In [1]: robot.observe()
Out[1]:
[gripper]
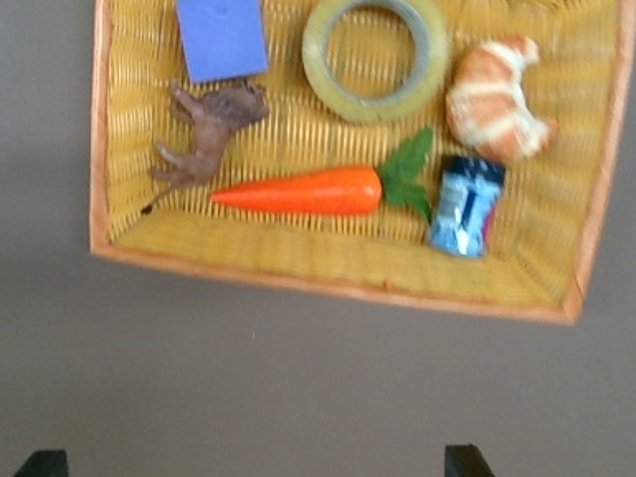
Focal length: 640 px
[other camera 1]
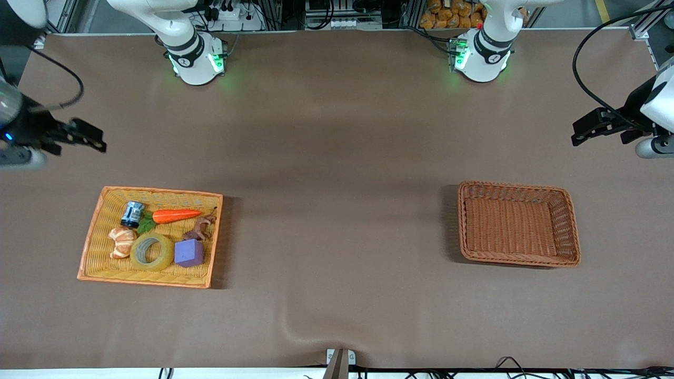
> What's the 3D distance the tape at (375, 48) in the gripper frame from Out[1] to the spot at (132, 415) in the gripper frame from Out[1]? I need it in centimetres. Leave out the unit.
39.4
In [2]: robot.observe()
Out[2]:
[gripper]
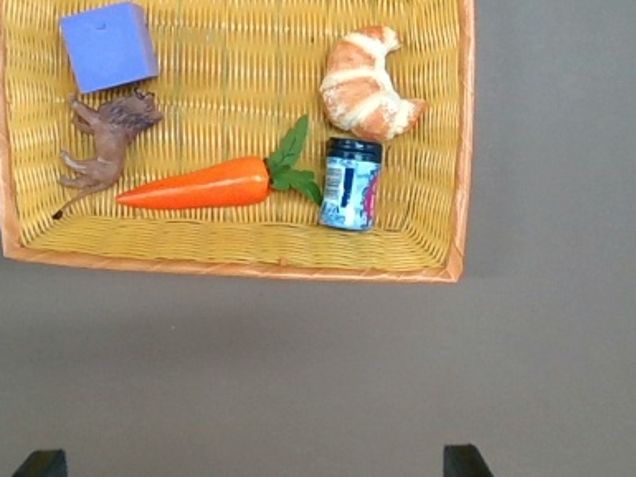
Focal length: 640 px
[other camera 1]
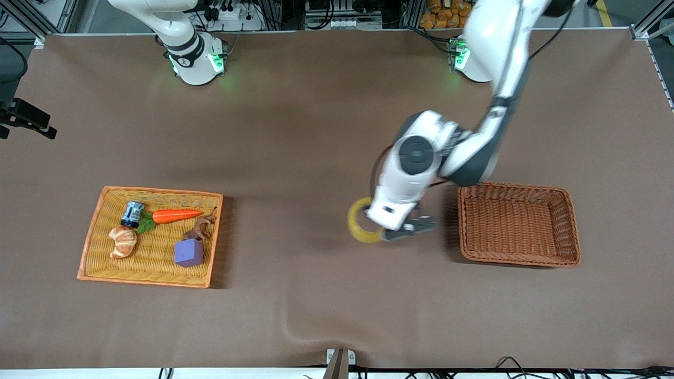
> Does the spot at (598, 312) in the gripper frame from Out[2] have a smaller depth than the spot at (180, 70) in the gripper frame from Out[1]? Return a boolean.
false
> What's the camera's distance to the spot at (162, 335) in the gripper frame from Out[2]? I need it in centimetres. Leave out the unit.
61.4
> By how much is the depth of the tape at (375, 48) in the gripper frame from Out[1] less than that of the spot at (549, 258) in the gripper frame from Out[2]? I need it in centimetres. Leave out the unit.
8.6
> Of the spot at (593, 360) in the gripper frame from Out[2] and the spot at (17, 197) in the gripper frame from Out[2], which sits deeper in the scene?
spot at (593, 360) in the gripper frame from Out[2]
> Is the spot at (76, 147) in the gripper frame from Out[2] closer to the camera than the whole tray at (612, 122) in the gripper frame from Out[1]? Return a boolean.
false
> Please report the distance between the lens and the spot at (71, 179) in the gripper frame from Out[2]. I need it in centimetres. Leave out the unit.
57.7
